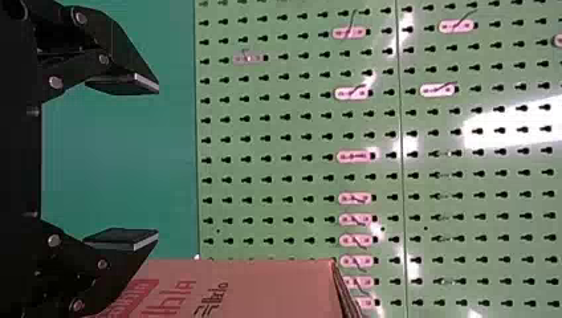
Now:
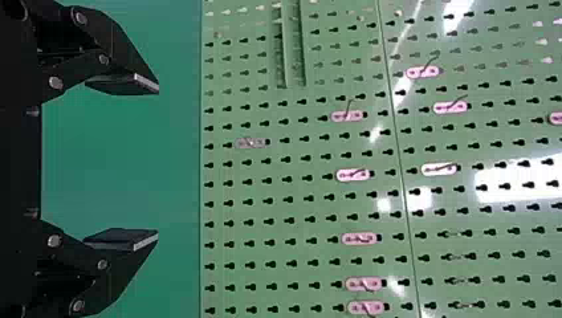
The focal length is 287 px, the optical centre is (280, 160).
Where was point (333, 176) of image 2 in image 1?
[331, 94]
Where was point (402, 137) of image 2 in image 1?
[404, 56]
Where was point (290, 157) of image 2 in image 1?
[289, 74]
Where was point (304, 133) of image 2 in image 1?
[303, 49]
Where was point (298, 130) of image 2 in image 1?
[298, 46]
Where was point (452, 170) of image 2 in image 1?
[450, 91]
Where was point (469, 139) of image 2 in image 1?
[471, 61]
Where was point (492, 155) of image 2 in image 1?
[491, 78]
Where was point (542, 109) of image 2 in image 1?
[549, 30]
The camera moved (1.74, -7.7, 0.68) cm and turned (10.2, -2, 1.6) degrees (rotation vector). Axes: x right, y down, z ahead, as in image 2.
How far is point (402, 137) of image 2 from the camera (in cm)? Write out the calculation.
Match in image 1: (404, 56)
Lens distortion: small
With the camera's turn undone = (404, 56) rotated by (-10.2, 2, -1.6) degrees = (408, 106)
Disparity in y = 106 - 137 = -31 px
Pixels from centre = 106 - 160 = -54 px
Depth = (focal length * move down - pixels from centre * move ahead) / disparity = (287 * (-7.7) - (-54) * 0.68) / (-31) = (-2209.9 - (-36.72)) / (-31) = -2173.18 / (-31) = 70.1 cm
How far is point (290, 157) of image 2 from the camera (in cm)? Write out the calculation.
Match in image 1: (289, 74)
Lens distortion: small
With the camera's turn undone = (289, 74) rotated by (-10.2, 2, -1.6) degrees = (297, 127)
Disparity in y = 127 - 157 = -30 px
Pixels from centre = 127 - 160 = -33 px
Depth = (focal length * move down - pixels from centre * move ahead) / disparity = (287 * (-7.7) - (-33) * 0.68) / (-30) = (-2209.9 - (-22.44)) / (-30) = -2187.46 / (-30) = 72.9 cm
